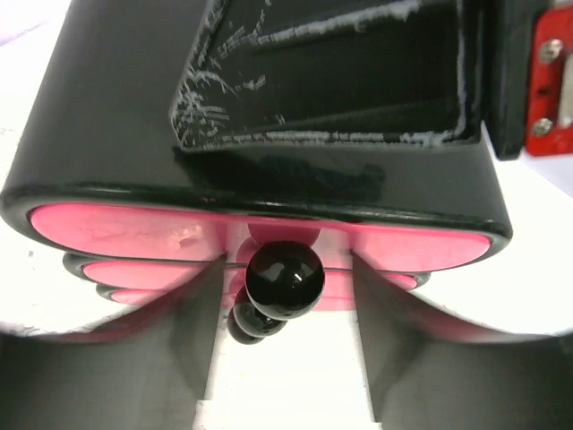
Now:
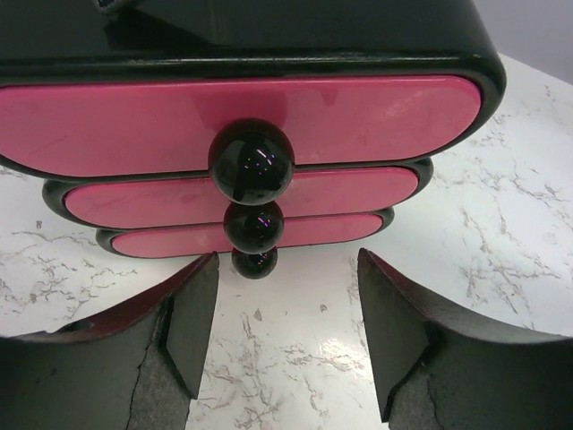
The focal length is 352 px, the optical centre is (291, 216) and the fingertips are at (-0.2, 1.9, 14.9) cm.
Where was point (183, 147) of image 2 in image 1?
[221, 249]
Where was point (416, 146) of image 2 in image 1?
[423, 267]
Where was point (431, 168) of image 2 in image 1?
[429, 278]
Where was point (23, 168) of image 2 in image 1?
[59, 248]
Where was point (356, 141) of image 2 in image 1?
[371, 258]
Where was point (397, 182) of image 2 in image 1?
[398, 282]
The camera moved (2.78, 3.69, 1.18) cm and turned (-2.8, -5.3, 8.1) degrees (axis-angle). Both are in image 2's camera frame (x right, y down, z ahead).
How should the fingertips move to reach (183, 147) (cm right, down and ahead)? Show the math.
Match in image 1: (221, 249)
Lens distortion: small
Without the rotation = (221, 249) rotated by (2.8, 5.3, -8.1) degrees = (258, 239)
Parallax in y = 239 − 147 = 92 px
Pixels from centre = 239 − 216 = 23 px
Depth = (focal length × move down − pixels from centre × move ahead) ÷ parallax = (352 × 3.69 − 23 × 1.18) ÷ 92 = (1298.88 − 27.14) ÷ 92 = 1271.74 ÷ 92 = 13.8 cm
Right of the camera = (x − centre x) × depth ÷ focal length = (183 − 291) × 13.8 ÷ 352 = -4.2 cm
Down from the camera = (y − centre y) × depth ÷ focal length = (147 − 216) × 13.8 ÷ 352 = -2.7 cm
Offset = (right, down, depth) − fingertips = (-4.2, -2.7, 13.8) − (-0.2, 1.9, 14.9) = (-4.0, -4.6, -1.1) cm
Between the fingers? no
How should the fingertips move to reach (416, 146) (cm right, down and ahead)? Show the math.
Match in image 1: (423, 267)
Lens distortion: small
Without the rotation = (423, 267) rotated by (2.8, 5.3, -8.1) degrees = (466, 229)
Parallax in y = 229 − 146 = 83 px
Pixels from centre = 229 − 216 = 13 px
Depth = (focal length × move down − pixels from centre × move ahead) ÷ parallax = (352 × 3.69 − 13 × 1.18) ÷ 83 = (1298.88 − 15.34) ÷ 83 = 1283.54 ÷ 83 = 15.5 cm
Right of the camera = (x − centre x) × depth ÷ focal length = (416 − 291) × 15.5 ÷ 352 = 5.5 cm
Down from the camera = (y − centre y) × depth ÷ focal length = (146 − 216) × 15.5 ÷ 352 = -3.1 cm
Offset = (right, down, depth) − fingertips = (5.5, -3.1, 15.5) − (-0.2, 1.9, 14.9) = (5.7, -5.0, 0.6) cm
Between the fingers? no
